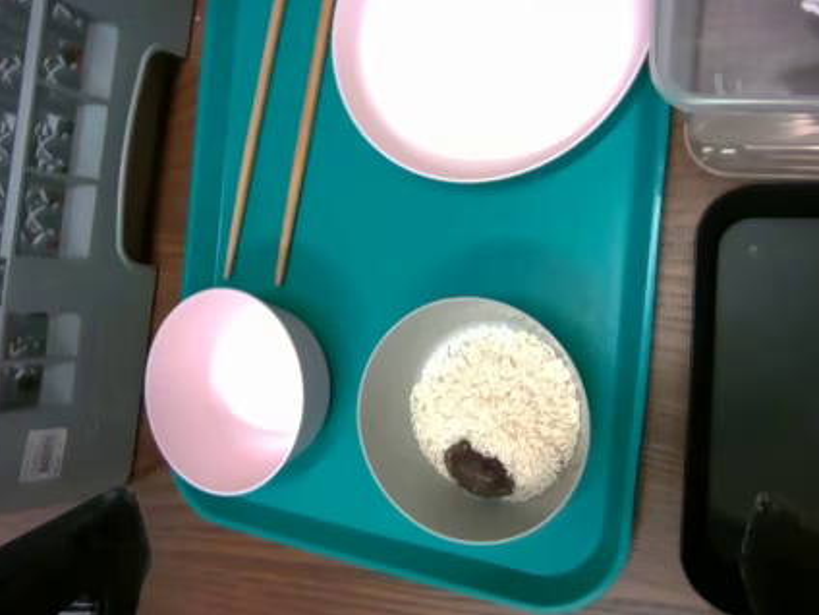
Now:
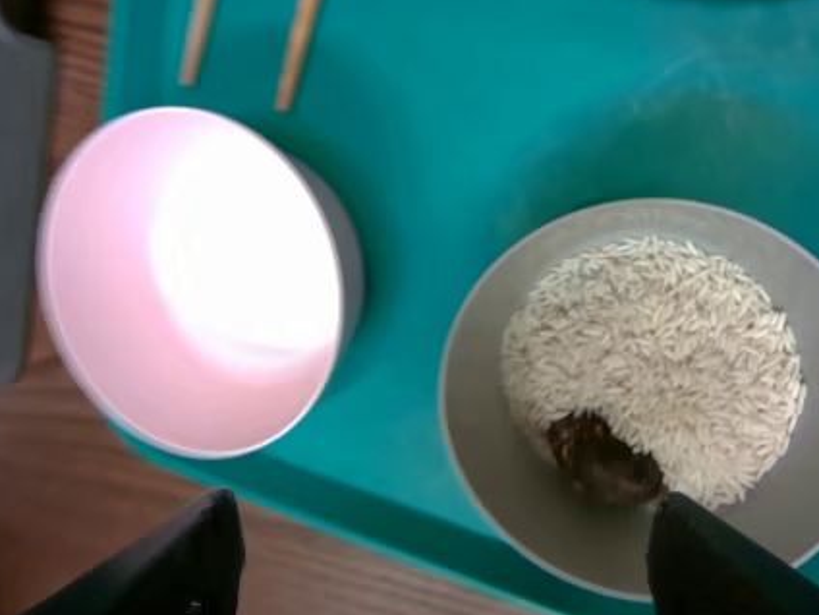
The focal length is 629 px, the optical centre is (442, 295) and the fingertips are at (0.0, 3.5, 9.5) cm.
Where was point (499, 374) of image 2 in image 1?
[410, 424]
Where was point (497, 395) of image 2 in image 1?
[411, 439]
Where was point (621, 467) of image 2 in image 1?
[475, 465]
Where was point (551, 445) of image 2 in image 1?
[445, 466]
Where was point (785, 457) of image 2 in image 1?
[576, 448]
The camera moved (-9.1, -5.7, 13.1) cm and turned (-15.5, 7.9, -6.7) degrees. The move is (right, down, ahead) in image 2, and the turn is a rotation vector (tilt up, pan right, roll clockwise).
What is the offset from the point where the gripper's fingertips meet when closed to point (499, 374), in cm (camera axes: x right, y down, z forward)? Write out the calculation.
Same point in image 1: (410, 424)
Lens distortion: small
Without the rotation = (410, 424) rotated by (15.5, -7.9, 6.7) degrees = (318, 243)
Disparity in x = 318 − 499 = -181 px
Pixels from centre = 318 − 442 = -124 px
Depth = (focal length × move right − pixels from centre × move ahead) / disparity = (629 × (-9.1) − (-124) × 13.1) / (-181) = (-5723.9 − (-1624.4)) / (-181) = -4099.5 / (-181) = 22.6 cm
Right of the camera = (x − centre x) × depth / focal length = (499 − 442) × 22.6 / 629 = 2.0 cm
Down from the camera = (y − centre y) × depth / focal length = (374 − 295) × 22.6 / 629 = 2.8 cm
From the fingertips = (right, down, depth) − fingertips = (2.0, 2.8, 22.6) − (0.0, 3.5, 9.5) = (2.0, -0.7, 13.1) cm
Between the fingers? no
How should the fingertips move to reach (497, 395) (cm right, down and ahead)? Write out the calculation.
Same point in image 1: (411, 439)
Lens distortion: small
Without the rotation = (411, 439) rotated by (15.5, -7.9, 6.7) degrees = (318, 258)
Disparity in x = 318 − 497 = -179 px
Pixels from centre = 318 − 442 = -124 px
Depth = (focal length × move right − pixels from centre × move ahead) / disparity = (629 × (-9.1) − (-124) × 13.1) / (-179) = (-5723.9 − (-1624.4)) / (-179) = -4099.5 / (-179) = 22.9 cm
Right of the camera = (x − centre x) × depth / focal length = (497 − 442) × 22.9 / 629 = 2.0 cm
Down from the camera = (y − centre y) × depth / focal length = (395 − 295) × 22.9 / 629 = 3.6 cm
From the fingertips = (right, down, depth) − fingertips = (2.0, 3.6, 22.9) − (0.0, 3.5, 9.5) = (2.0, 0.1, 13.4) cm
Between the fingers? no
